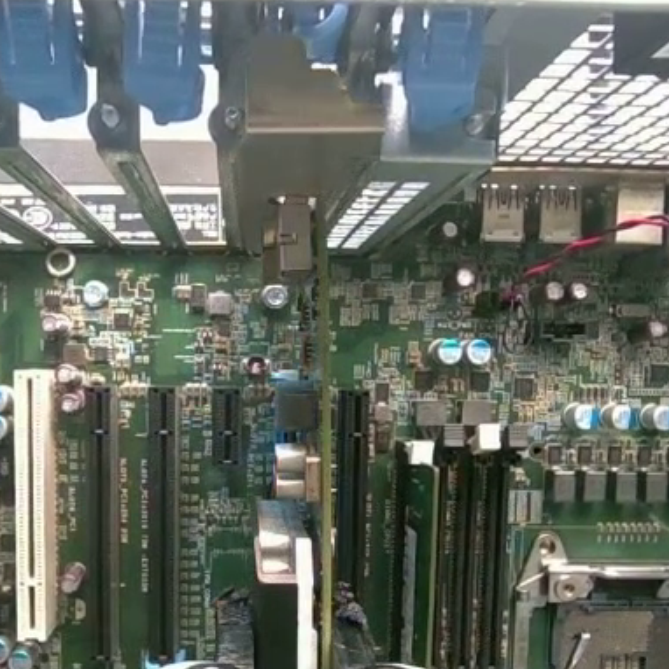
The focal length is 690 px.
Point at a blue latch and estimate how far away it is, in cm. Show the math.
Pixel: (149, 49)
Opposite edges: (124, 63), (199, 61)
Size in the image = √((199 − 124)² + (63 − 61)²) = 75 px
Real size ≈ 1.1 cm
Depth = focal length × real size / size in the image = 690 × 1.1 / 75 = 10.1 cm
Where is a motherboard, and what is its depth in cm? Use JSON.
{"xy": [132, 330], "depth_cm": 22.5}
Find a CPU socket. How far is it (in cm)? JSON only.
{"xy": [624, 627], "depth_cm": 23.3}
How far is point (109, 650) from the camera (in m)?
0.23
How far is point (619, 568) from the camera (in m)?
0.23
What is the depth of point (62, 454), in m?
0.23
